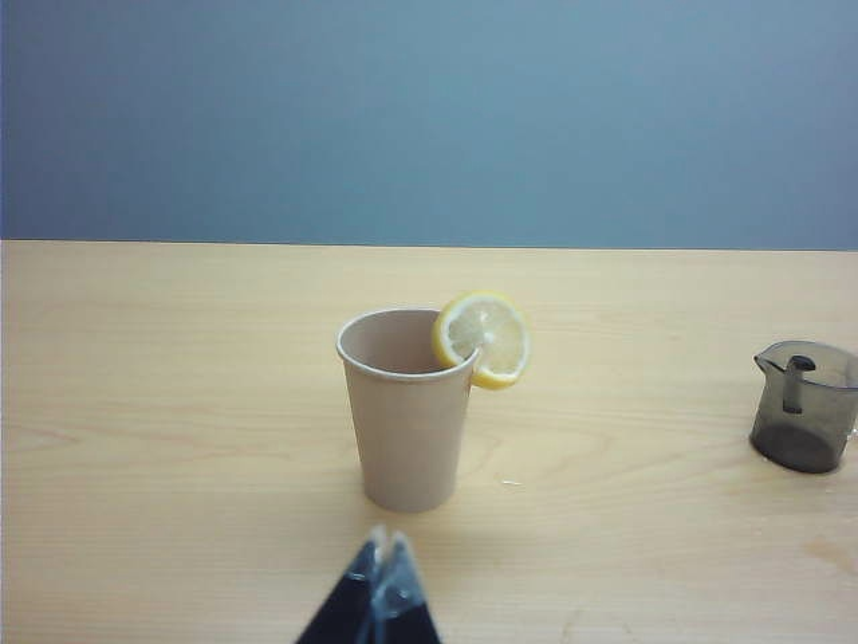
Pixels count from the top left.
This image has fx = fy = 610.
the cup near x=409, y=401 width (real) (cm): 6.0
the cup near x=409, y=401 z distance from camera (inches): 11.4
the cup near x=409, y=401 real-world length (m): 0.110
